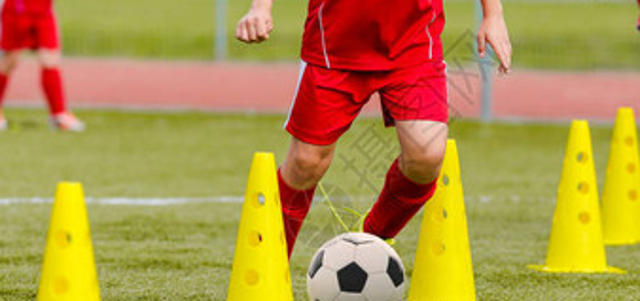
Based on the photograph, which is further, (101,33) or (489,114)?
(101,33)

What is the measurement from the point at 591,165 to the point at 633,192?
1651mm

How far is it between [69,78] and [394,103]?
25475mm

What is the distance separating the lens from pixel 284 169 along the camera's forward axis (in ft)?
34.9

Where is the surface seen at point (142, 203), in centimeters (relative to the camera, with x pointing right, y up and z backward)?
(-86, -26, -1649)

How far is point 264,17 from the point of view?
9.40 meters

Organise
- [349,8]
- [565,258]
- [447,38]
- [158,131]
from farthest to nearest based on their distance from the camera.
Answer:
[447,38], [158,131], [565,258], [349,8]

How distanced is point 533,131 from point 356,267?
17.1m

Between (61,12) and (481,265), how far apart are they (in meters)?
50.2

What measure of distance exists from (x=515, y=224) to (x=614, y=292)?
13.6ft

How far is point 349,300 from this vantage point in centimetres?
964

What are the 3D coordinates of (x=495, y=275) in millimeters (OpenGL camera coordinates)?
(629, -449, -12186)

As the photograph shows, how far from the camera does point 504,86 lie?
35151 mm

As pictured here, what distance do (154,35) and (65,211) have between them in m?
42.2

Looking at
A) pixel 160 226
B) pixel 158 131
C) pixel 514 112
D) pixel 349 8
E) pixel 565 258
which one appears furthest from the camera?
pixel 514 112

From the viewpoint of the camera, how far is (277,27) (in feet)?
177

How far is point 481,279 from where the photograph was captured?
1201cm

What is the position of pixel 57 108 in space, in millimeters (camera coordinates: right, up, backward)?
(-1930, 307, -25034)

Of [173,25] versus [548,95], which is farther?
[173,25]

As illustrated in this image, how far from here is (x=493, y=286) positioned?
38.1ft

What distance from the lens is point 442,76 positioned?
10.7m

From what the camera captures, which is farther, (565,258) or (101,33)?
(101,33)

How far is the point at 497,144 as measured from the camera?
24259mm
